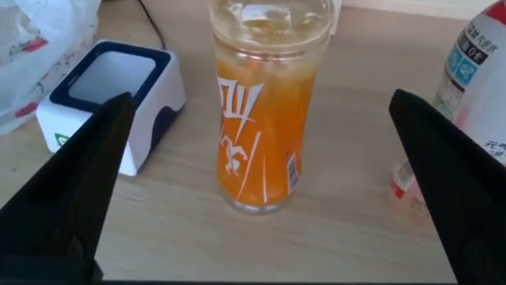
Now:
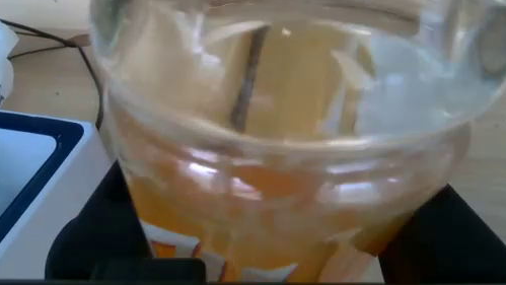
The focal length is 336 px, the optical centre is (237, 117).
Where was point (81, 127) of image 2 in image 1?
[168, 54]
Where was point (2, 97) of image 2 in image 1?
[94, 36]
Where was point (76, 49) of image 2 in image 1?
[136, 0]
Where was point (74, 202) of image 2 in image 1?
[165, 97]
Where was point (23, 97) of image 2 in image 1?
[104, 37]
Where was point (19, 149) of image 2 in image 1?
[133, 65]
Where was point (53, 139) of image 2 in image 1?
[153, 60]
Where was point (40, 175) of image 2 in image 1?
[150, 79]
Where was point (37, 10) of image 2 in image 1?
out of view
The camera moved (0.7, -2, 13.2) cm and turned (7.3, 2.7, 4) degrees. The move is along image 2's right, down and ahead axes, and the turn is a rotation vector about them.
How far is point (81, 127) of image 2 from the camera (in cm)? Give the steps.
Same point in image 1: (168, 54)
Lens distortion: small
With the camera's turn undone = (168, 54) rotated by (-7.3, -2.7, -4) degrees = (150, 103)
Shift in x = 150 - 81 = 69 px
Pixels from centre = 150 - 237 = -87 px
Depth = (focal length * move right - pixels from centre * move ahead) / shift = (336 * 0.7 - (-87) * 13.2) / 69 = (235.2 - (-1148.4)) / 69 = 1383.6 / 69 = 20.1 cm
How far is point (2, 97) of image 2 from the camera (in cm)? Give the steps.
Same point in image 1: (94, 36)
Lens distortion: small
With the camera's turn undone = (94, 36) rotated by (-7.3, -2.7, -4) degrees = (74, 90)
Shift in x = 74 - 2 = 72 px
Pixels from centre = 74 - 237 = -163 px
Depth = (focal length * move right - pixels from centre * move ahead) / shift = (336 * 0.7 - (-163) * 13.2) / 72 = (235.2 - (-2151.6)) / 72 = 2386.8 / 72 = 33.2 cm
